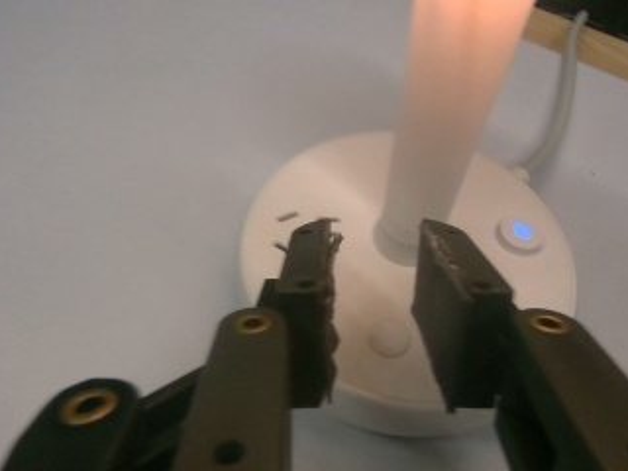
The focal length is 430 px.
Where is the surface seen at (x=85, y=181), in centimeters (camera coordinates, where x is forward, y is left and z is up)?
(20.4, 10.7, 2.5)

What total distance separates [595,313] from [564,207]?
5.5 centimetres

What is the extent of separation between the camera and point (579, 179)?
0.678 feet

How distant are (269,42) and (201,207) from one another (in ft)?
0.478

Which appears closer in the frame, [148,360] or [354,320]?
[354,320]

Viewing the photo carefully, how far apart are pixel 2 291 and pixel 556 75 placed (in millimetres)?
314

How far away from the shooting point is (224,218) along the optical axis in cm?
19.1

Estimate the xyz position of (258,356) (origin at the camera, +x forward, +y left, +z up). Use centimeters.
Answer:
(6.3, 0.8, -1.8)

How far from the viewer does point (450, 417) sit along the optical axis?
117 millimetres

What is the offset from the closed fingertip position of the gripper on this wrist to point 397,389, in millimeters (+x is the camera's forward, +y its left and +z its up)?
(5, -9, -36)

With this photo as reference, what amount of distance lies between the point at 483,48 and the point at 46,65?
273mm

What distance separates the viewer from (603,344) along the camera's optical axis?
0.154 m

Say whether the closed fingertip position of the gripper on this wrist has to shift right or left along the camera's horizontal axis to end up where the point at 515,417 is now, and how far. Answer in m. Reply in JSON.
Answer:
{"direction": "right", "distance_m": 0.019}

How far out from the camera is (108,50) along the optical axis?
0.274 meters

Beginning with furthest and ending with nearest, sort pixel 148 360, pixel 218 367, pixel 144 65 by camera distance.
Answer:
pixel 144 65 → pixel 148 360 → pixel 218 367

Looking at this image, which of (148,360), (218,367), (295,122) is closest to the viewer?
(218,367)

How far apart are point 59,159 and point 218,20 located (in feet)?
0.503

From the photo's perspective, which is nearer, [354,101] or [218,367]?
[218,367]

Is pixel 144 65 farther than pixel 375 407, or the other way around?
pixel 144 65

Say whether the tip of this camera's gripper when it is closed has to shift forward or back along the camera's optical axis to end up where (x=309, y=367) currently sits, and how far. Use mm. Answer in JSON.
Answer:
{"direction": "back", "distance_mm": 34}

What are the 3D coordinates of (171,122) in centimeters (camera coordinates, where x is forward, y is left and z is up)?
(23.1, 7.6, 6.0)

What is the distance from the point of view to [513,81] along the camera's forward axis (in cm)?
25.8

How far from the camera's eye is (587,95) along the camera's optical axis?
250mm

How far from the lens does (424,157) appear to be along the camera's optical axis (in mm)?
108

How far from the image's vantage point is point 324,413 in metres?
0.141

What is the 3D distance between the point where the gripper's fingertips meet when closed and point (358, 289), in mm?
25

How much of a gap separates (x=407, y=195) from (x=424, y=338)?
0.038 meters
